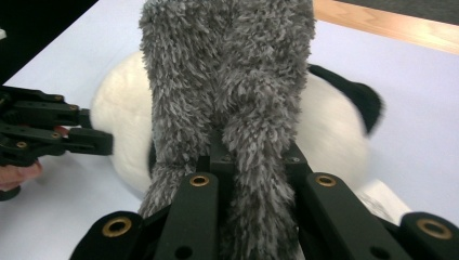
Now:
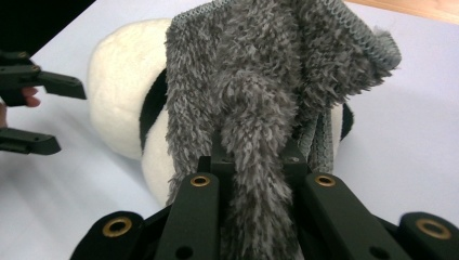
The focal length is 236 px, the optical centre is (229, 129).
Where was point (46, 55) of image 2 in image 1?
[25, 77]
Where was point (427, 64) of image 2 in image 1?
[428, 96]
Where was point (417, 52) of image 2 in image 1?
[417, 83]
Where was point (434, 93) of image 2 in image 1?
[437, 127]
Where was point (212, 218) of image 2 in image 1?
on the gripper
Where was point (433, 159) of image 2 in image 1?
[442, 200]
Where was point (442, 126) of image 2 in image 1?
[448, 163]
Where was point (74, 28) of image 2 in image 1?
[56, 47]
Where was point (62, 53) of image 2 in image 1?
[44, 75]
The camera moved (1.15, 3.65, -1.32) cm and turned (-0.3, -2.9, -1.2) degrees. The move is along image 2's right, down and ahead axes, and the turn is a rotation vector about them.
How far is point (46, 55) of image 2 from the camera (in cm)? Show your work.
Same point in image 1: (25, 77)
Lens distortion: small
Without the rotation = (25, 77) rotated by (0.3, 2.9, 1.2) degrees = (46, 74)
Disparity in y = 74 - 55 = 19 px
Pixels from centre = 74 - 129 = -55 px
Depth = (focal length * move down - pixels from centre * move ahead) / disparity = (236 * 3.65 - (-55) * (-1.32)) / 19 = (861.4 - 72.6) / 19 = 788.8 / 19 = 41.5 cm
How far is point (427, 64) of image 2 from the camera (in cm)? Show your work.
Same point in image 1: (428, 96)
Lens distortion: small
Without the rotation = (428, 96) rotated by (0.3, 2.9, 1.2) degrees = (450, 98)
Disparity in y = 98 - 64 = 34 px
Pixels from centre = 98 - 129 = -31 px
Depth = (focal length * move down - pixels from centre * move ahead) / disparity = (236 * 3.65 - (-31) * (-1.32)) / 34 = (861.4 - 40.92) / 34 = 820.48 / 34 = 24.1 cm
